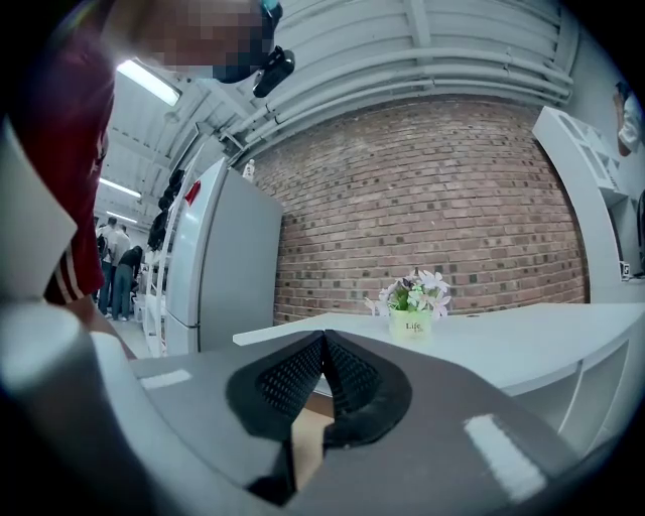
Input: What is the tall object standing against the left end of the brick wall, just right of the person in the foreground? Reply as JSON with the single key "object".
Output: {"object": "refrigerator"}
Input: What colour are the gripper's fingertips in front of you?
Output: Black
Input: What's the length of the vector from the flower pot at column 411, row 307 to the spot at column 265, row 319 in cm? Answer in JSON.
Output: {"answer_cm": 82.4}
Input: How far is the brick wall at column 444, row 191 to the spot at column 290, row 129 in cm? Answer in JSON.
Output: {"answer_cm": 169.3}
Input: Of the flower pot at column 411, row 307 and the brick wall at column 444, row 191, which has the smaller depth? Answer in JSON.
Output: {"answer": "flower pot"}
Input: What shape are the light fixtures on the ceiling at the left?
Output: They are long, narrow straight strips.
